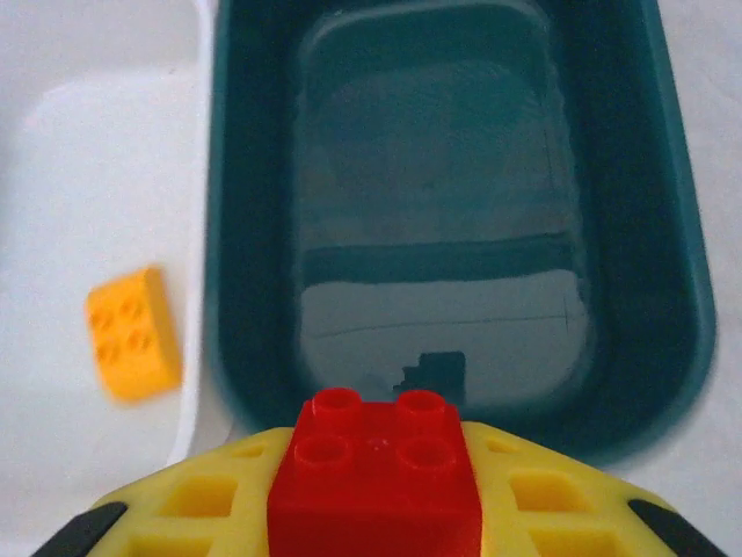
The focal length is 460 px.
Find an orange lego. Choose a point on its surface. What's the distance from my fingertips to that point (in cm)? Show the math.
Where the fingertips would meet: pixel (372, 452), depth ≈ 9.3 cm
Orange lego: pixel (130, 322), depth ≈ 20.9 cm
Forward = object depth - fingertip depth = 20.9 - 9.3 = 11.6 cm
Right of the fingertips ≈ -11.0 cm
Down from the fingertips ≈ -1.6 cm
Straight-line distance = sqrt(forward^2 + right^2 + down^2) = sqrt(11.6^2 + (-11.0)^2 + (-1.6)^2) = 16.1 cm
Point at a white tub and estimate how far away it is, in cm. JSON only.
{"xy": [107, 80], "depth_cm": 26.4}
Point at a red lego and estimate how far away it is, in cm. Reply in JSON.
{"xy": [375, 480], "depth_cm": 6.1}
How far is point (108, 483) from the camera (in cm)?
21.8
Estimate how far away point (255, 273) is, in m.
0.193
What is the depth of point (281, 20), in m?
0.230
